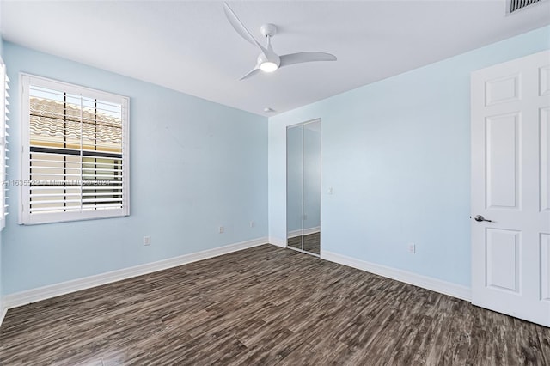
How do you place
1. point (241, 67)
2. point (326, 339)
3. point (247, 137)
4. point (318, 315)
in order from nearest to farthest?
point (326, 339) → point (318, 315) → point (241, 67) → point (247, 137)

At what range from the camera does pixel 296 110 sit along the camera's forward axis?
447cm

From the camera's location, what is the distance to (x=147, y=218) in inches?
131

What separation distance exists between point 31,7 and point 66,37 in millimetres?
400

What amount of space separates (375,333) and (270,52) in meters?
2.65

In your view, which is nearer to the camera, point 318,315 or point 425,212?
point 318,315

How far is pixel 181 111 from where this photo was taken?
12.1ft

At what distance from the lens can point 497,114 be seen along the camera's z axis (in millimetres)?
2283

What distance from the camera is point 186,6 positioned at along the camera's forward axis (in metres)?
1.88

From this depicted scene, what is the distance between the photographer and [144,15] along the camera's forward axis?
1977mm

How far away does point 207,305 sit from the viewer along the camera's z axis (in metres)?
2.48

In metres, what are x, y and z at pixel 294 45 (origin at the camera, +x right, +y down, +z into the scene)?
(0.20, -1.45, 2.39)

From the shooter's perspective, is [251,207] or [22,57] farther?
[251,207]

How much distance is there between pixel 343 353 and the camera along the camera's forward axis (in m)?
1.79

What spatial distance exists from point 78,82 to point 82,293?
2552 mm

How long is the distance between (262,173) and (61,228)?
3.29m

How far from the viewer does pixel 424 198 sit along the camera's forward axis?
2.88 meters

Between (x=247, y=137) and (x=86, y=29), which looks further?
(x=247, y=137)

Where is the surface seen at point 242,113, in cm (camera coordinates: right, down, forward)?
(-65, -139, 457)

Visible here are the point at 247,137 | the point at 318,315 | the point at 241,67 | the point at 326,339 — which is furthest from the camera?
the point at 247,137

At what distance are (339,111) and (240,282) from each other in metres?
3.05

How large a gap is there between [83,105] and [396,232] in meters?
4.37

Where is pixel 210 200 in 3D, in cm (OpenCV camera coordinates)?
(-115, 32, 408)
